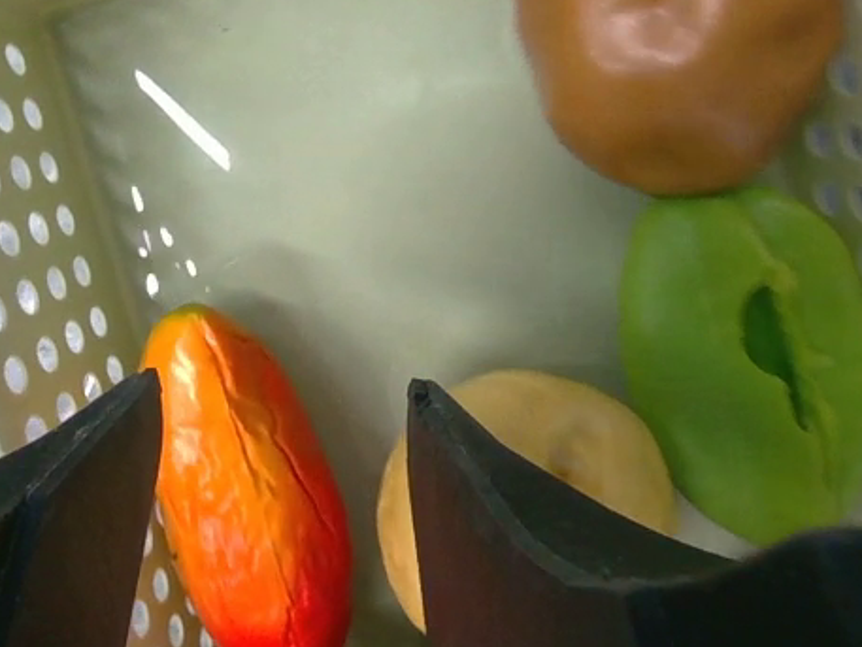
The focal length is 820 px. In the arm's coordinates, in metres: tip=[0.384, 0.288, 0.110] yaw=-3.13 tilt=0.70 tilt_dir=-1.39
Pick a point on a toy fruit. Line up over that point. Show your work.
Toy fruit: pixel (253, 514)
Spot straight below the gripper: (338, 292)
Error right in the picture ~ -0.015 m
Error up in the picture ~ -0.046 m
Picture right, in the arm's axes = (cos(yaw), sin(yaw)) = (cos(-3.13), sin(-3.13)) = (-1.000, -0.012)
Picture up, in the arm's axes = (-sin(yaw), cos(yaw)) = (0.012, -1.000)
Move = error right * picture right + error up * picture up = -0.015 * (-1.000, -0.012) + (-0.046) * (0.012, -1.000) = (0.014, 0.046) m
Target = tip + move = (0.384, 0.288) + (0.014, 0.046) = (0.398, 0.334) m
Distance to move = sqrt(0.014**2 + 0.046**2) = 0.048 m
Lined up already (within 0.02 m)? 0.048 >= 0.02, so no
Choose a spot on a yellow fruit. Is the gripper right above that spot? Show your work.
Yellow fruit: pixel (553, 419)
Spot straight below the gripper: (338, 292)
Error right in the picture ~ 0.056 m
Error up in the picture ~ -0.019 m
Picture right, in the arm's axes = (cos(yaw), sin(yaw)) = (cos(-3.13), sin(-3.13)) = (-1.000, -0.012)
Picture up, in the arm's axes = (-sin(yaw), cos(yaw)) = (0.012, -1.000)
Move = error right * picture right + error up * picture up = 0.056 * (-1.000, -0.012) + (-0.019) * (0.012, -1.000) = (-0.056, 0.018) m
Target = tip + move = (0.384, 0.288) + (-0.056, 0.018) = (0.328, 0.306) m
Distance to move = sqrt((-0.056)**2 + 0.018**2) = 0.059 m
Lined up (within 0.02 m)? 0.059 >= 0.02, so no
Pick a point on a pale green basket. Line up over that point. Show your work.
Pale green basket: pixel (187, 76)
Spot straight below the gripper: (338, 292)
Error right in the picture ~ -0.043 m
Error up in the picture ~ 0.063 m
Picture right, in the arm's axes = (cos(yaw), sin(yaw)) = (cos(-3.13), sin(-3.13)) = (-1.000, -0.012)
Picture up, in the arm's axes = (-sin(yaw), cos(yaw)) = (0.012, -1.000)
Move = error right * picture right + error up * picture up = -0.043 * (-1.000, -0.012) + 0.063 * (0.012, -1.000) = (0.044, -0.062) m
Target = tip + move = (0.384, 0.288) + (0.044, -0.062) = (0.428, 0.226) m
Distance to move = sqrt(0.044**2 + (-0.062)**2) = 0.076 m
Lined up already (within 0.02 m)? 0.076 >= 0.02, so no
